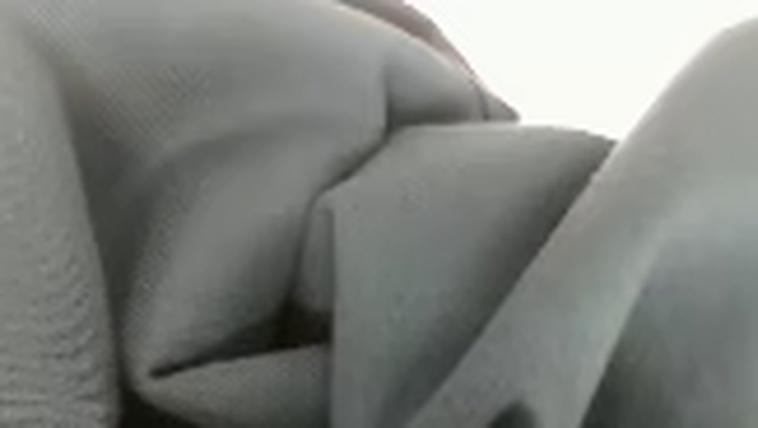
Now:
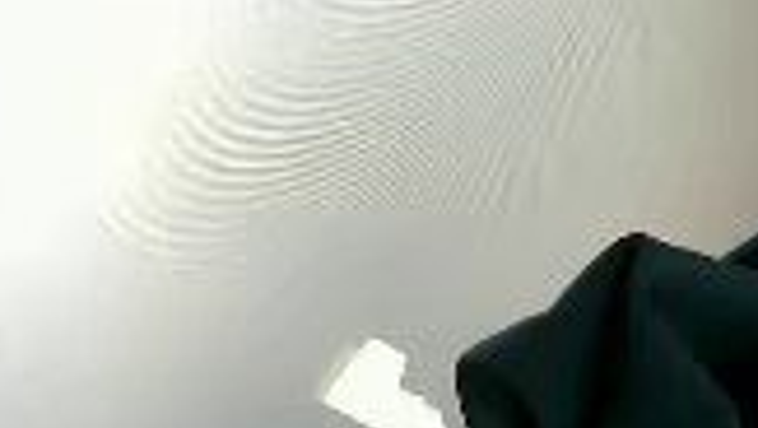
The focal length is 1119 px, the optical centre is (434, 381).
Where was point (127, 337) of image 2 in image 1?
out of view
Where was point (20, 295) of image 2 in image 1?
out of view
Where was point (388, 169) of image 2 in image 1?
out of view
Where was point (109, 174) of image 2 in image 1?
out of view
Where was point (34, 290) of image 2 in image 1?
out of view
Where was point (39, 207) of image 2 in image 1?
out of view
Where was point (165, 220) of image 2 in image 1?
out of view
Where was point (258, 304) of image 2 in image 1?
out of view
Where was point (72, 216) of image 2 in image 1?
out of view
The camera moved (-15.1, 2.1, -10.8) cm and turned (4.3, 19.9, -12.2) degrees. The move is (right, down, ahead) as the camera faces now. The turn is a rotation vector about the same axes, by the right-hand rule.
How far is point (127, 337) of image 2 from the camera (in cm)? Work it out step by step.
Match in image 1: out of view, so can't triangulate
Depth ≈ 24.3 cm
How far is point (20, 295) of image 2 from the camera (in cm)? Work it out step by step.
Match in image 1: out of view, so can't triangulate
Depth ≈ 22.7 cm
